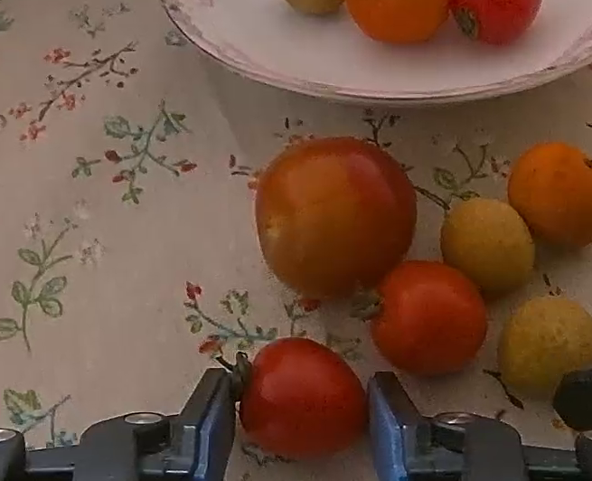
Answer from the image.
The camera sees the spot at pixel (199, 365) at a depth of 18.3 cm.
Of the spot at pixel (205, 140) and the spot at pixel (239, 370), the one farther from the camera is the spot at pixel (205, 140).
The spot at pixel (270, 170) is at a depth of 17.7 cm.
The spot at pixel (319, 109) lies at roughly 23.2 cm from the camera.
